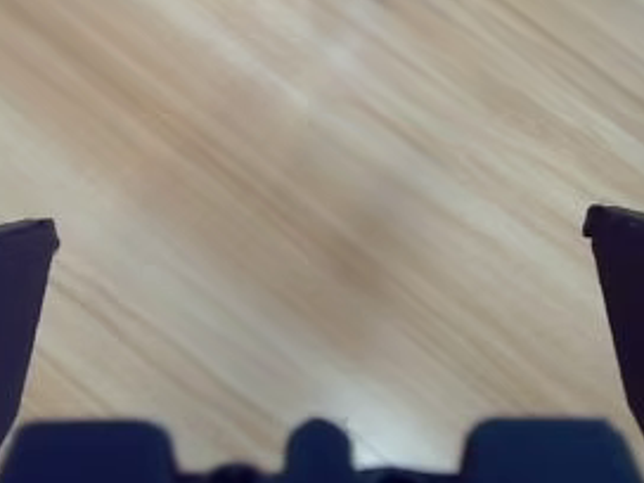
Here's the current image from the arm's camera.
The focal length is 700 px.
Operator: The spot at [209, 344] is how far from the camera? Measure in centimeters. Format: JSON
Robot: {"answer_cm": 30.4}
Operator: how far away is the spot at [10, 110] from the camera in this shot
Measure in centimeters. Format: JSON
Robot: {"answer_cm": 31.8}
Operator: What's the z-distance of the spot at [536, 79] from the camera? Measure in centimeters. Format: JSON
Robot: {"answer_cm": 33.4}
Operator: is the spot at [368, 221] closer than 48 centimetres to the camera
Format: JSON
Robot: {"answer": true}
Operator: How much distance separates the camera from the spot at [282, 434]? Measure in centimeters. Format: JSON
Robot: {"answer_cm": 29.8}
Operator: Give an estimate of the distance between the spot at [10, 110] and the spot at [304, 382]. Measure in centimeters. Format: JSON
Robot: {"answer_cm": 17.9}
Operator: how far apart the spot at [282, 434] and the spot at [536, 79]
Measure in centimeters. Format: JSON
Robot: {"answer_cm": 20.1}
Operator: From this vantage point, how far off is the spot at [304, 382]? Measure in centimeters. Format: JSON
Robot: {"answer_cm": 30.3}
